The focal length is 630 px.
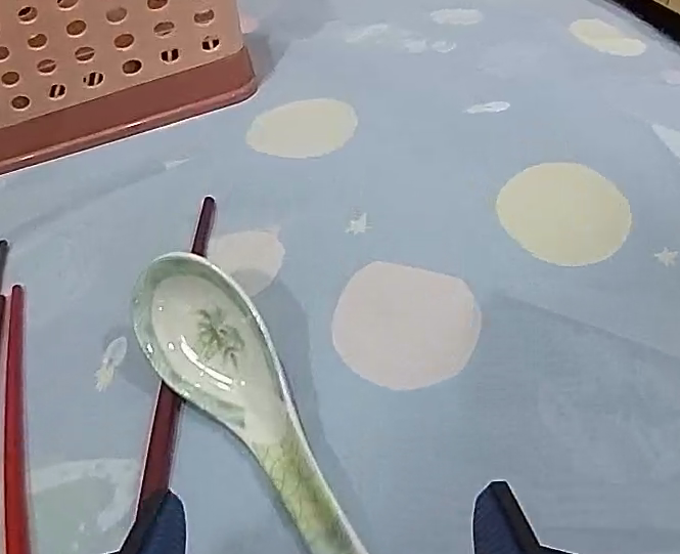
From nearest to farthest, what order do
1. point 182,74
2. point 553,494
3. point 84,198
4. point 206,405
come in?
point 553,494, point 206,405, point 84,198, point 182,74

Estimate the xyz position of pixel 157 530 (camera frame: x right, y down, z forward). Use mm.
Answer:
(-30, 41, 96)

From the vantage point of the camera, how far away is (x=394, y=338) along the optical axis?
19.8 cm

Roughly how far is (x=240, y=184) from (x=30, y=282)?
0.094 metres

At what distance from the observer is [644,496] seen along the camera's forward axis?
154 mm

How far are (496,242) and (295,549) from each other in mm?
128

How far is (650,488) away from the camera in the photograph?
6.12 inches

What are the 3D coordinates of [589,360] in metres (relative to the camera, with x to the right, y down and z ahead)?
(0.078, 0.025, 0.186)

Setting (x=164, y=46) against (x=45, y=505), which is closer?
(x=45, y=505)

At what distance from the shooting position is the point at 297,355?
0.644 ft

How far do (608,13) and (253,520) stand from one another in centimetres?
37.0

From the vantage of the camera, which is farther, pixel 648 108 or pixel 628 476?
pixel 648 108

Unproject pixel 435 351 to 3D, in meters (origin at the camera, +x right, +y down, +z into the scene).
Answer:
(0.029, 0.023, 0.193)

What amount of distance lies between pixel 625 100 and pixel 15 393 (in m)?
0.295

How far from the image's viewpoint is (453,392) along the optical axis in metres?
0.183

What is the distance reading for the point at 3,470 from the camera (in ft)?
0.574

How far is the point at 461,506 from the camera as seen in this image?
158 mm

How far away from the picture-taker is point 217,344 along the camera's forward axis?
18.8 cm

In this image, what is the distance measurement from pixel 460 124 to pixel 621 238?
0.090 meters

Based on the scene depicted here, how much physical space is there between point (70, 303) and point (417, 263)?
0.417 ft

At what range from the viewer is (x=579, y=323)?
0.196 metres

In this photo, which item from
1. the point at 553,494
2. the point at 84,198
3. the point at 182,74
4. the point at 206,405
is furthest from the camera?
the point at 182,74
